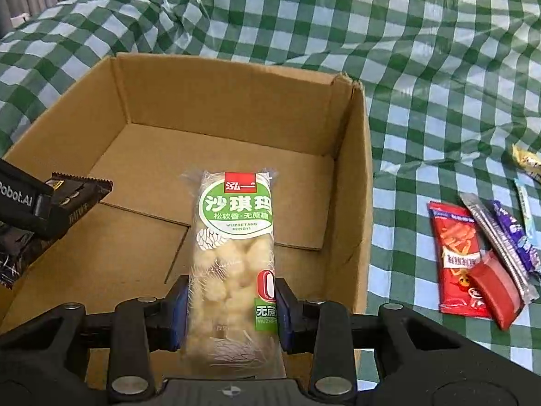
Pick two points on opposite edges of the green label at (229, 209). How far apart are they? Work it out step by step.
True size: about 3.3 cm
Endpoints: (199, 214), (271, 203)
Size in pixels = sqrt((271 - 199)^2 + (214 - 203)^2) = 73 px
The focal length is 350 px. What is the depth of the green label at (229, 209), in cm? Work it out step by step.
Depth = focal length * true size / size in pixels = 350 * 3.3 / 73 = 15.8 cm
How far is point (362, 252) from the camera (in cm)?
18.0
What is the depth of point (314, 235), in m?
0.305
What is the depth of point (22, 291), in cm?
26.6
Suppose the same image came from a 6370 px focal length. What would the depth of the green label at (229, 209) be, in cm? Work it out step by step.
Depth = focal length * true size / size in pixels = 6370 * 3.3 / 73 = 288.0 cm
